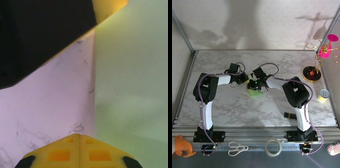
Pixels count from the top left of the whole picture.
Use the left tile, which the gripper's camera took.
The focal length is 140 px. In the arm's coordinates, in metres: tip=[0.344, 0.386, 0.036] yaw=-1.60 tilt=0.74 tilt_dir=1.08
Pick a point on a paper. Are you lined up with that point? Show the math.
Paper: pixel (143, 72)
Where the gripper would land if lowered vertically: (96, 131)
Gap right in the picture ≈ 0.032 m
Gap up in the picture ≈ 0.046 m
Picture right, in the arm's axes = (cos(yaw), sin(yaw)) = (cos(-1.60), sin(-1.60)) = (-0.029, -1.000)
Picture up, in the arm's axes = (-sin(yaw), cos(yaw)) = (1.000, -0.029)
Move = gap right * picture right + gap up * picture up = 0.032 * (-0.029, -1.000) + 0.046 * (1.000, -0.029) = (0.045, -0.033) m
Target = tip + move = (0.344, 0.386) + (0.045, -0.033) = (0.389, 0.353) m
Length of the move = sqrt(0.045^2 + (-0.033)^2) = 0.056 m
Lined up (within 0.02 m)? 0.056 >= 0.02, so no
